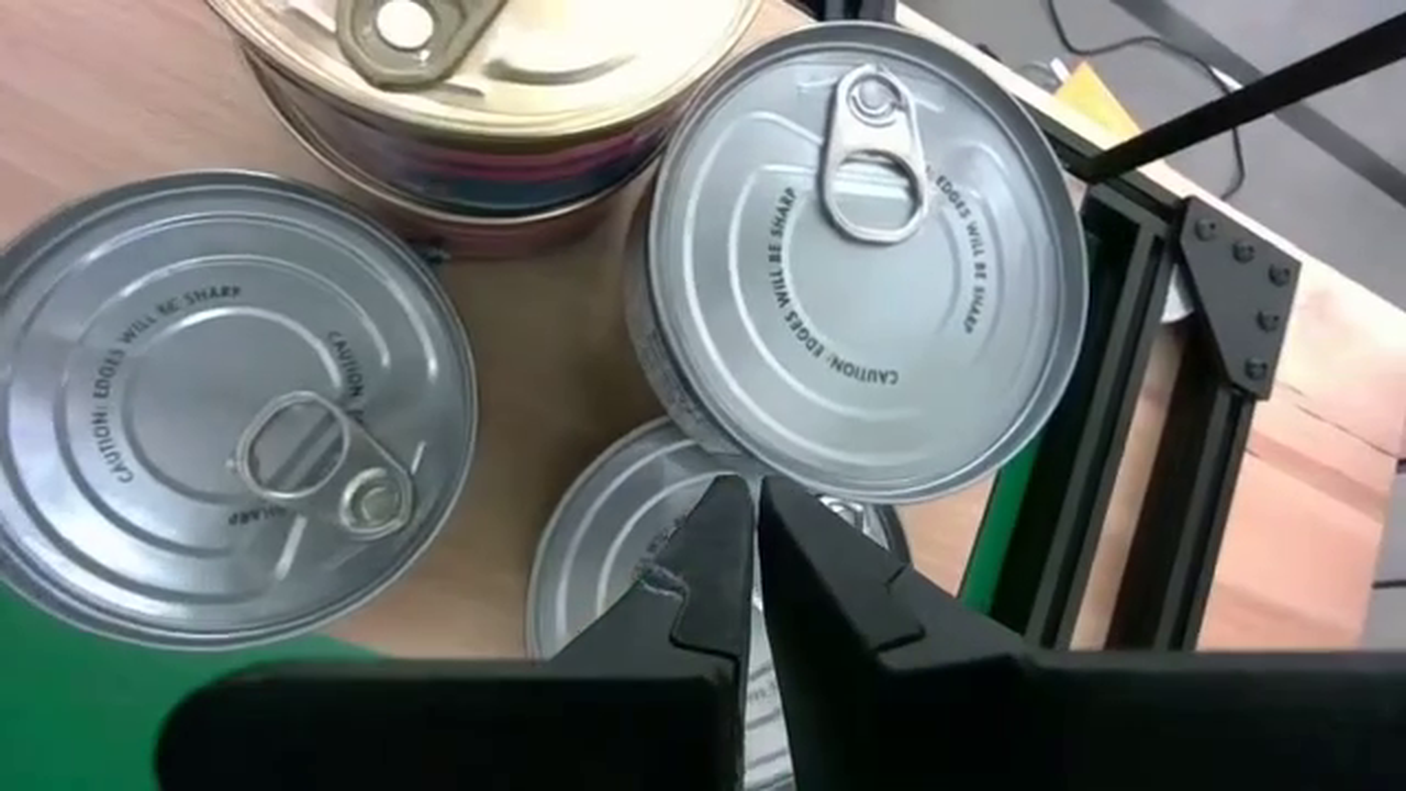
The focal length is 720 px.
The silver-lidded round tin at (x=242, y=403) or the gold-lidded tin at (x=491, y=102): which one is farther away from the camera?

The silver-lidded round tin is the more distant one.

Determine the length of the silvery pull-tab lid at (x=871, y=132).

I make the silvery pull-tab lid at (x=871, y=132) about 31 millimetres.

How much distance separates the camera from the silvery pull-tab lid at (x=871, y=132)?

Maybe 127 millimetres.

